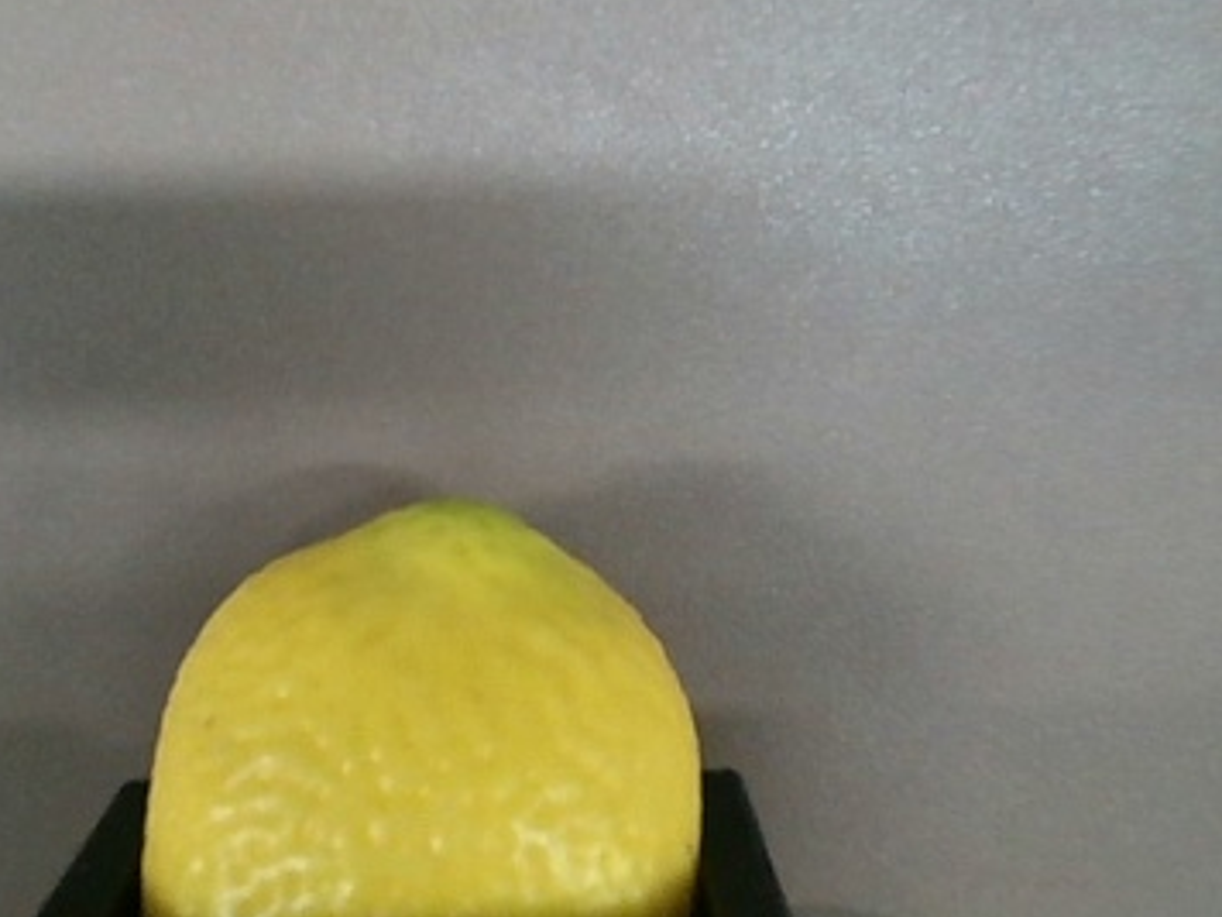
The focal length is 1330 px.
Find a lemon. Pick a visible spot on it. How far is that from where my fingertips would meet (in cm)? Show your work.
Where the fingertips would meet: pixel (432, 829), depth ≈ 16.4 cm
Lemon: pixel (423, 819), depth ≈ 11.8 cm
Forward = object depth - fingertip depth = 11.8 - 16.4 = -4.6 cm
Right of the fingertips ≈ 0.2 cm
Down from the fingertips ≈ -1.7 cm
Total distance = √(forward² + right² + down²) = √((-4.6)² + 0.2² + (-1.7)²) = 4.9 cm
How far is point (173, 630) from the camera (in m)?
0.181
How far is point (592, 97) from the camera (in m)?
0.172
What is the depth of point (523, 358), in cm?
17.6
